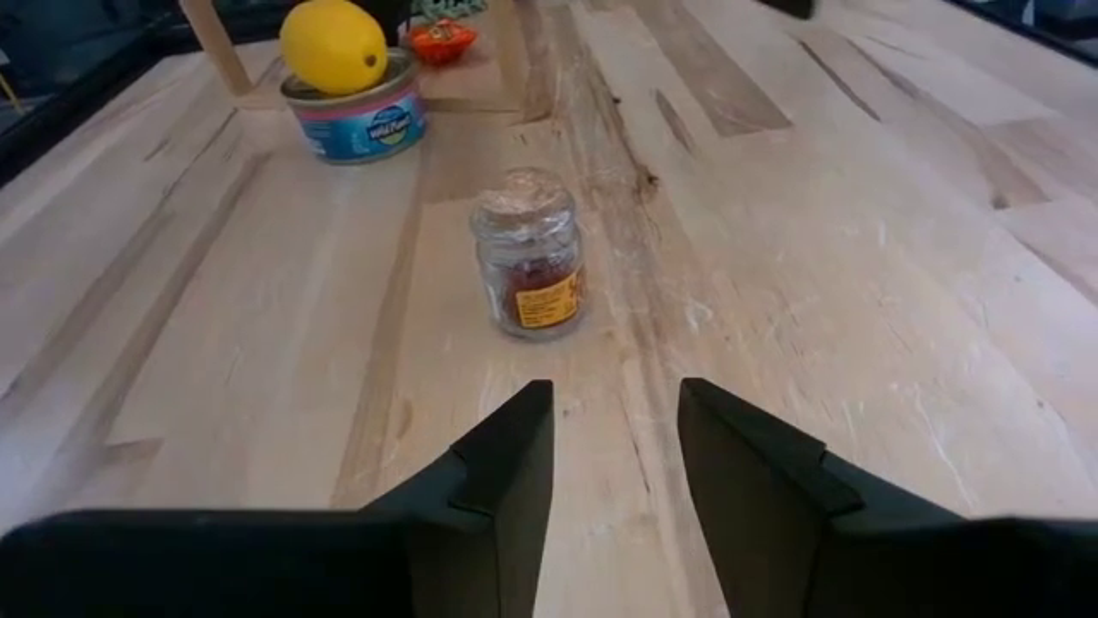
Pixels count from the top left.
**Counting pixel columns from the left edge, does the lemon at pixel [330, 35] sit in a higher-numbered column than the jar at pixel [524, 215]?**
no

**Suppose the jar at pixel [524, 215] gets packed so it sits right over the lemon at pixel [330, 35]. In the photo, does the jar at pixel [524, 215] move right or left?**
left

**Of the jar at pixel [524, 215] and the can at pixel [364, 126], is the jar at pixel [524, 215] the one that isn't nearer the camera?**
no

